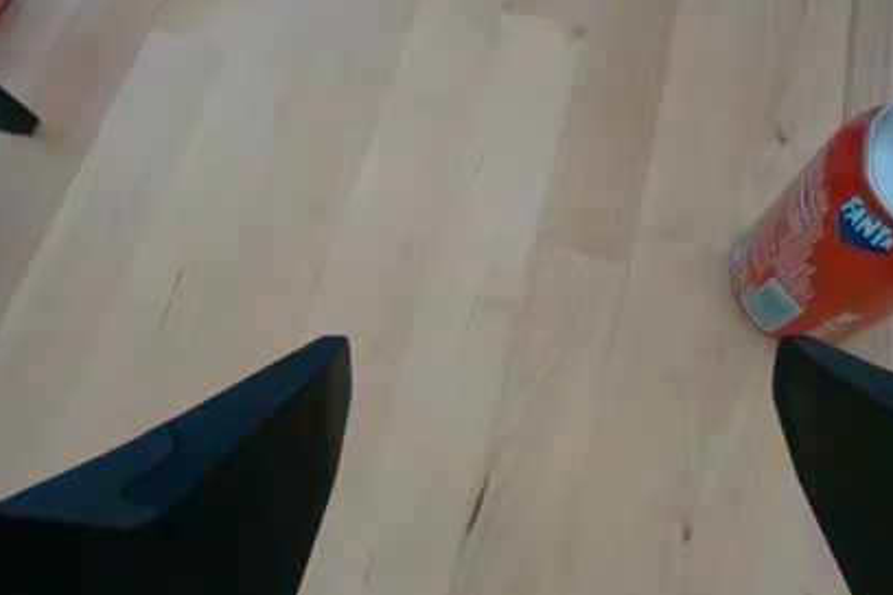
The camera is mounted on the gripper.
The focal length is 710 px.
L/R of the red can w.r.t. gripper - right
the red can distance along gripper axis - 111 millimeters
